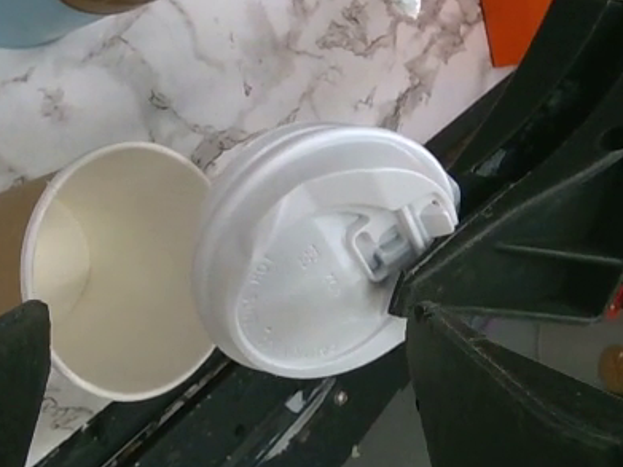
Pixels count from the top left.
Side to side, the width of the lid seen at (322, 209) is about 6.3cm.
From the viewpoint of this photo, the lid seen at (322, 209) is 17.0cm away.
